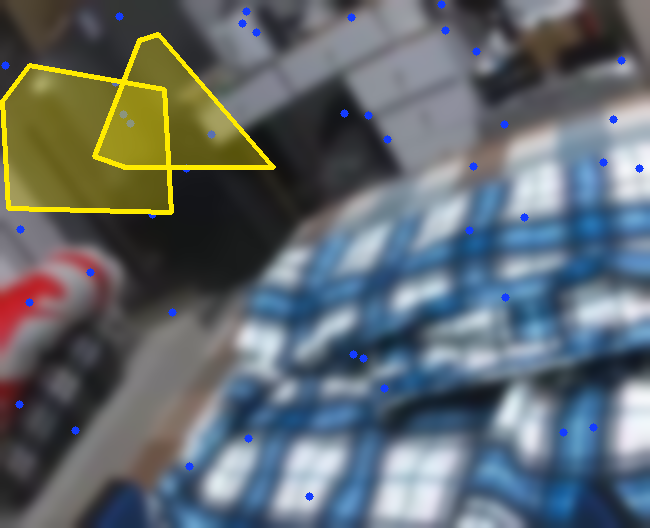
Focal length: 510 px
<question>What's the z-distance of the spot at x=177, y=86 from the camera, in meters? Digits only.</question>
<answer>1.8</answer>
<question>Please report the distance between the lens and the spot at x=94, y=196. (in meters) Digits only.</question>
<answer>2.2</answer>
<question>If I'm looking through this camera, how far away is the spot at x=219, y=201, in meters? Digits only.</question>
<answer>1.9</answer>
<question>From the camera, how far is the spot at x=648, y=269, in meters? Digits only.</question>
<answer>0.2</answer>
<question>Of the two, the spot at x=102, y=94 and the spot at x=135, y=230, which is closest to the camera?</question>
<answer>spot at x=102, y=94</answer>
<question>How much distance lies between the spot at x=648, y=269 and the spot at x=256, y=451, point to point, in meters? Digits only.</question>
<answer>0.3</answer>
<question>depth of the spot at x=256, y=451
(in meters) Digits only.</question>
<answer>0.3</answer>
